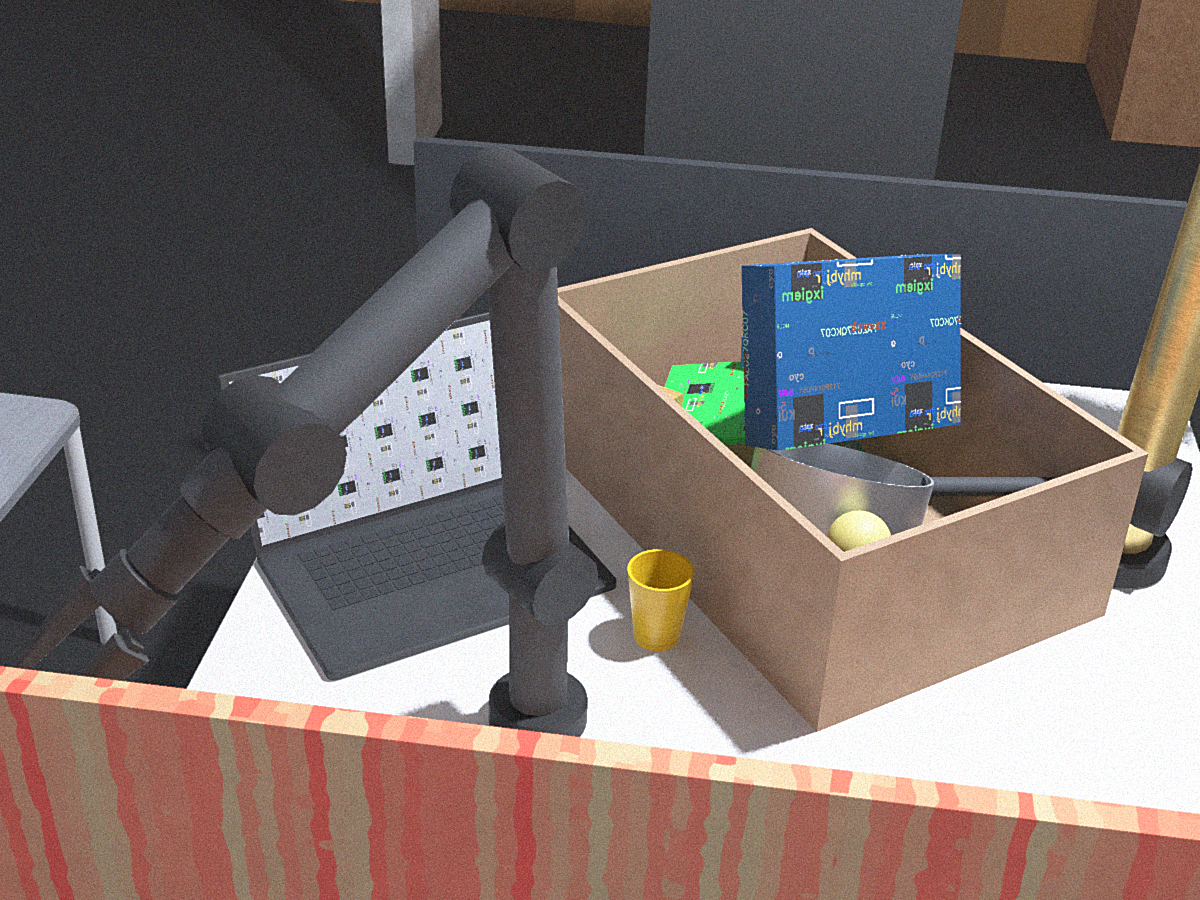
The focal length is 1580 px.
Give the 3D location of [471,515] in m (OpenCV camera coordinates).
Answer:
(-0.153, 0.078, 1.876)

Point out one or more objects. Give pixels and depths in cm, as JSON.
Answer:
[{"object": "box", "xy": [850, 348], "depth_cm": 172.0}]

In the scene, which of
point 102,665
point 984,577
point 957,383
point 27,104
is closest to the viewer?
point 102,665

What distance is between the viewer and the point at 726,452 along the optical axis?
64.20 inches

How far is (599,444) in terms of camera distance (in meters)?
1.88

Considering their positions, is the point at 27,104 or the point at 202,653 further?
the point at 27,104

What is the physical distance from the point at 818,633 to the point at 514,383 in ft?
1.41

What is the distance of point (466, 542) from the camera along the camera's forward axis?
183.1 cm

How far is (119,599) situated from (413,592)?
61.6cm

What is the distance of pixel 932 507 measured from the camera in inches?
76.18

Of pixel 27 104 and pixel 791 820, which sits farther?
pixel 27 104

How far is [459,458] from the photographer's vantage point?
189.7 cm

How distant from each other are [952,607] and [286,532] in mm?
751

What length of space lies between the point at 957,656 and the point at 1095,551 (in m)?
0.19

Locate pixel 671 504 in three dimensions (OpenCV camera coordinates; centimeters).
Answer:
(8.0, 6.1, 175.9)

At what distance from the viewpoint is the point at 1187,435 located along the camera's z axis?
2.10m

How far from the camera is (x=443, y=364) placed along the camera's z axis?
1.86 m

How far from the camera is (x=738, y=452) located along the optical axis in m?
2.02
